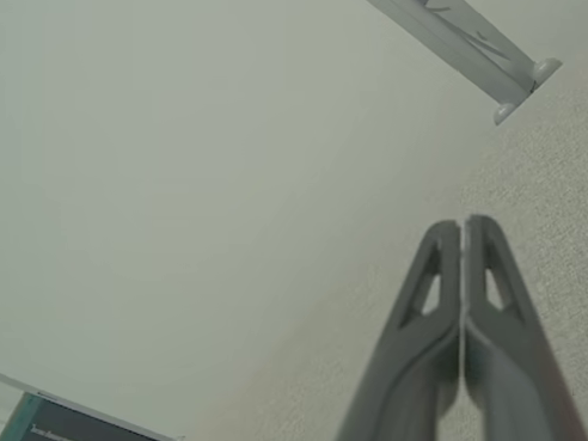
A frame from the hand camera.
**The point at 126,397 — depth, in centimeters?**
124.3 cm

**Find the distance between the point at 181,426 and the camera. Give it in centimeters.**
127.4 cm

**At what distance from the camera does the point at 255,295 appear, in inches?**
40.4 in

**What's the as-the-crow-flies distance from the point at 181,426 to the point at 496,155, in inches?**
41.4 in

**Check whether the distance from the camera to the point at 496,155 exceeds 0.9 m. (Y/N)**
N

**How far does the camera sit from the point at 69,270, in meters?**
1.066 m

